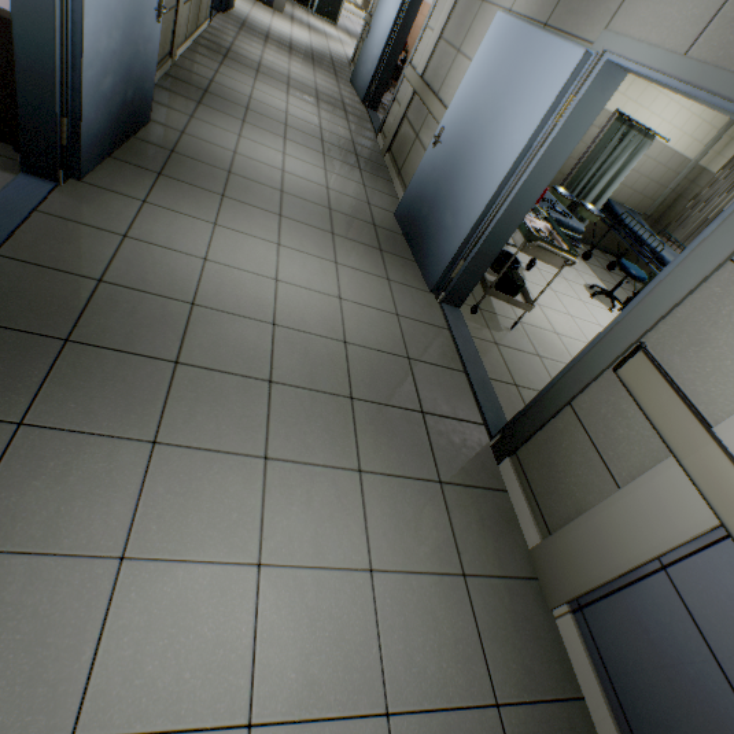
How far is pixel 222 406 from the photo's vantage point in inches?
88.4

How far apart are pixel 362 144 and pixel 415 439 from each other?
5.31m

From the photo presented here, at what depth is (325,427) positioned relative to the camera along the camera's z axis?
244 cm

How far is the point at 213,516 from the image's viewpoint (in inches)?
73.2

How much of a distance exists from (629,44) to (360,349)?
8.01ft

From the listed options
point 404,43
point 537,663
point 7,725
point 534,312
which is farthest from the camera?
point 404,43

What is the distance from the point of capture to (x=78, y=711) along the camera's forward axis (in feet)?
4.35

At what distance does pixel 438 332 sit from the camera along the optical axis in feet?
11.9

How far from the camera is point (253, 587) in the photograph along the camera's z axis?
1.74m

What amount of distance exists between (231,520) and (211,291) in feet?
4.99

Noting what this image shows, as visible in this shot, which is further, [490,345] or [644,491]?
[490,345]

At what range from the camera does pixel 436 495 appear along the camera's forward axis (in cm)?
244

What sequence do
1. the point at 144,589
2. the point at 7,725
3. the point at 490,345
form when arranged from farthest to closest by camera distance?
the point at 490,345 → the point at 144,589 → the point at 7,725

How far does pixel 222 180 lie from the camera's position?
387 cm

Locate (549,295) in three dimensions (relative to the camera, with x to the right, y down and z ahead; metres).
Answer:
(2.22, -0.88, 5.32)

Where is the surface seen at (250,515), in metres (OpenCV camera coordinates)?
(-0.51, 0.64, 1.93)

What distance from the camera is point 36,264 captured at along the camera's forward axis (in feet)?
7.74

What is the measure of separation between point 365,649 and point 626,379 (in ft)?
5.42

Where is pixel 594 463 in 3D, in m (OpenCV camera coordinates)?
(1.14, 0.48, 2.21)

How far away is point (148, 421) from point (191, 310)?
2.73 ft

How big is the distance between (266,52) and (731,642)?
976cm

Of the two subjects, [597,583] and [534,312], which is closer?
[597,583]

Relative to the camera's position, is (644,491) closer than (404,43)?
Yes
